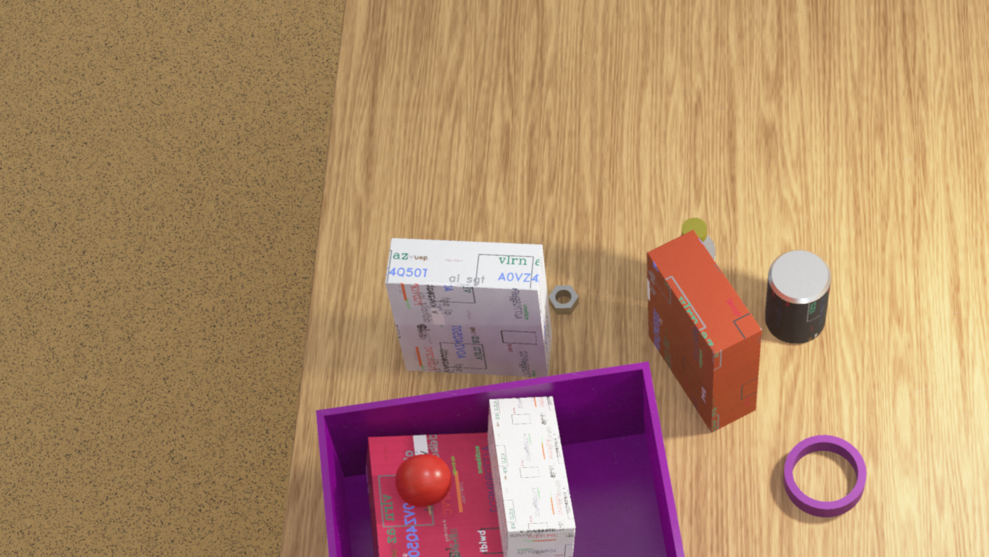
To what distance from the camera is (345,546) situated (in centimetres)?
233.2

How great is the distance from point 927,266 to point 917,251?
25 millimetres

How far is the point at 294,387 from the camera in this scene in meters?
3.581

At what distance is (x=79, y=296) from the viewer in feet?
12.168

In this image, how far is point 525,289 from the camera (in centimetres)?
231.4

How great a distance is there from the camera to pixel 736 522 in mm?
2386

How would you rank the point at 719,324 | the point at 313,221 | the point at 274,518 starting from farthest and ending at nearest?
the point at 313,221 > the point at 274,518 > the point at 719,324

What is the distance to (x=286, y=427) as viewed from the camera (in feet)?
11.626

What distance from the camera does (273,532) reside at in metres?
3.446

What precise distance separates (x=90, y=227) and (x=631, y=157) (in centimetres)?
146.3

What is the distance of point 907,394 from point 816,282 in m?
0.181

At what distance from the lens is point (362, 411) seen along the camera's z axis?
7.577 feet

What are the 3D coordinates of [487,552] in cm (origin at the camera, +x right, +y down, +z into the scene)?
(-0.7, 30.3, 226.2)

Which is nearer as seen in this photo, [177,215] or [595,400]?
[595,400]

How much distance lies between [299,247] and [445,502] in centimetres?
148.8

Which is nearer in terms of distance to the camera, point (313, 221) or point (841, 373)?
point (841, 373)

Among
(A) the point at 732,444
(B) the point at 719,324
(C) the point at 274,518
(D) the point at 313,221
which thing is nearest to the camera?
(B) the point at 719,324

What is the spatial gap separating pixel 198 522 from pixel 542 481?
1.373 meters

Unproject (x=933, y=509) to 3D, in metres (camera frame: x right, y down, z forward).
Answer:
(0.510, 0.268, 2.376)

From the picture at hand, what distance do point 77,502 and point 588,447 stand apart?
135.3 cm

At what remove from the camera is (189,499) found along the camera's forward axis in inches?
137.36

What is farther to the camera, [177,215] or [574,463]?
[177,215]

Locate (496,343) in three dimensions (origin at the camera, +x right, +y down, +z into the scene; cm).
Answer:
(0.2, 7.8, 243.5)
